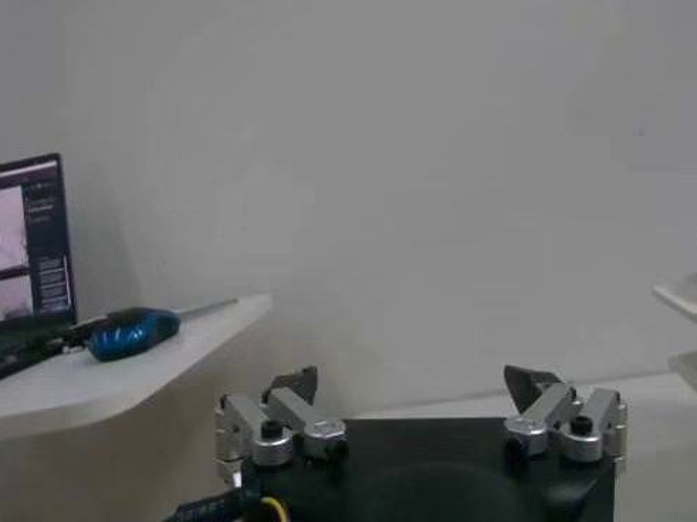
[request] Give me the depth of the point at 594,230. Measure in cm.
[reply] It's 59.4 centimeters away.
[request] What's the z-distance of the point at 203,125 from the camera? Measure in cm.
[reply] 70.2 centimeters.
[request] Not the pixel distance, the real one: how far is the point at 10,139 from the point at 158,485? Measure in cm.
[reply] They're about 60.6 centimeters apart.
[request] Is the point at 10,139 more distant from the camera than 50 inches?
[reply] No.
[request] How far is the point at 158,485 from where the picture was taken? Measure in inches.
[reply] Maybe 31.5 inches.
